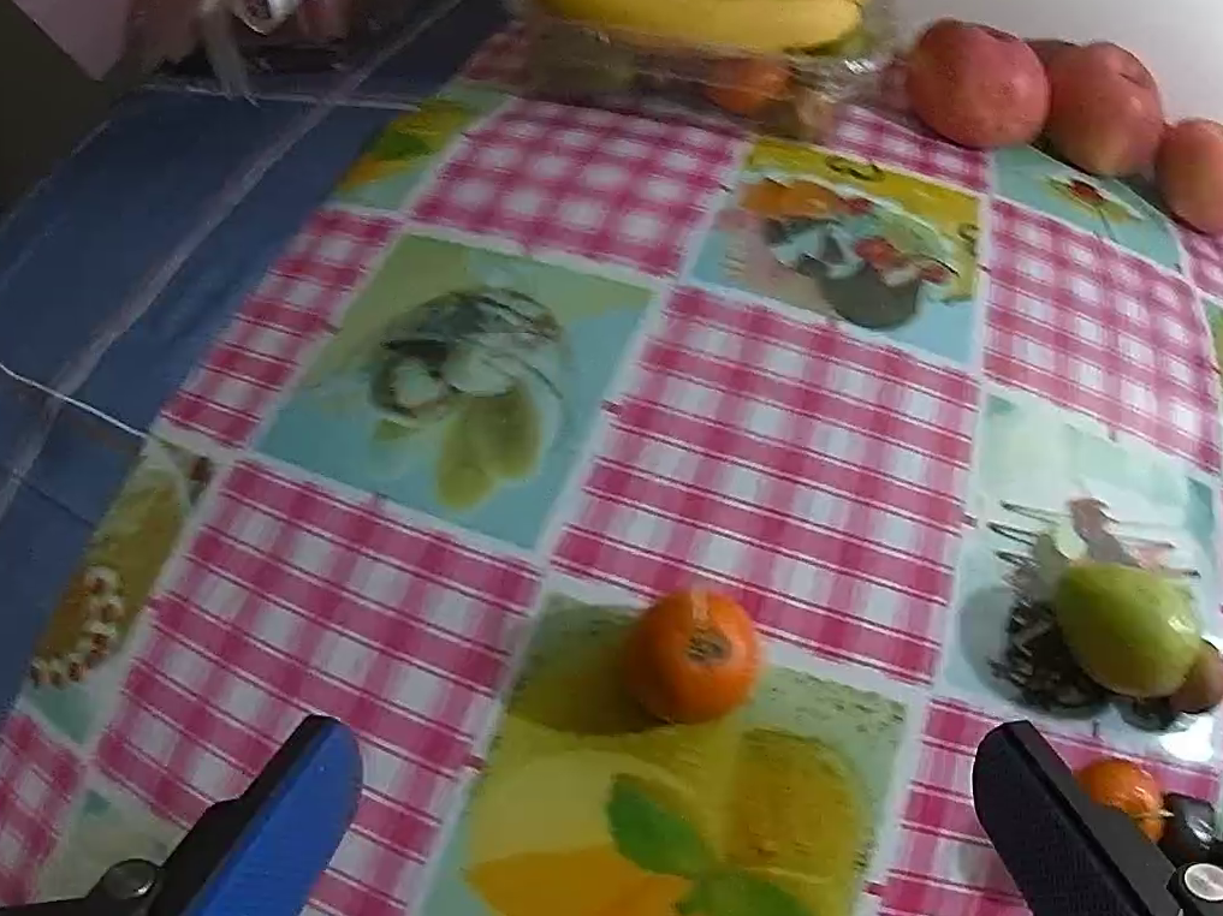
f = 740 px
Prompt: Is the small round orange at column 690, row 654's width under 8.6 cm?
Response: Yes.

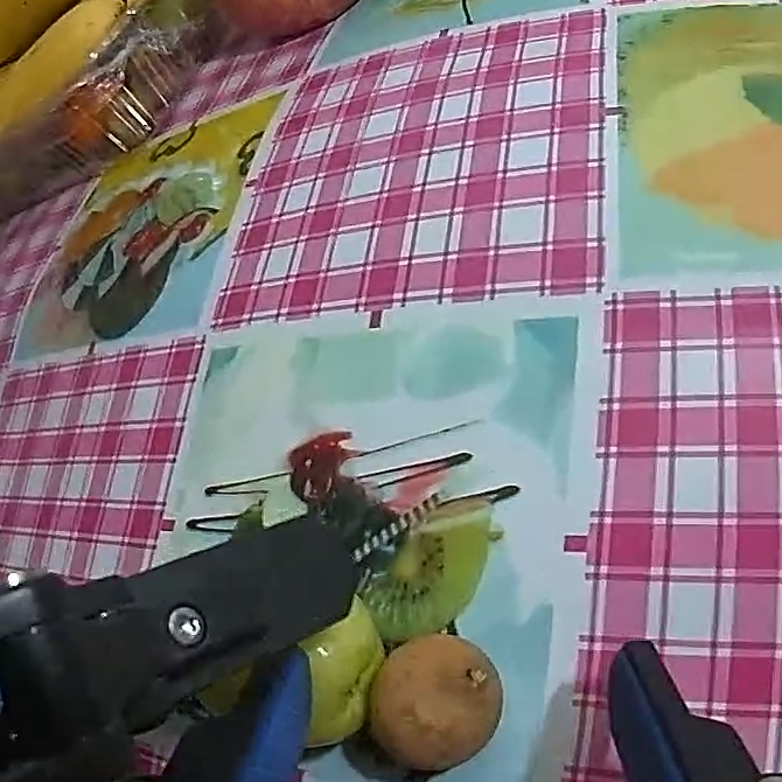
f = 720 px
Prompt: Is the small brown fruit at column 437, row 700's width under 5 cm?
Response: Yes.

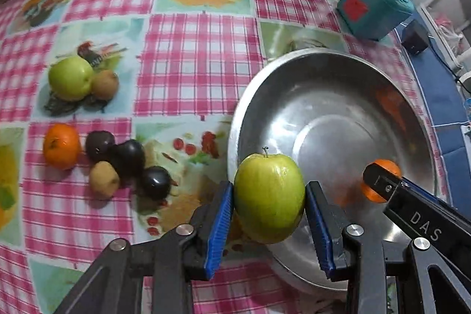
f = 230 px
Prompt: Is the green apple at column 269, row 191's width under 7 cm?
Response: Yes.

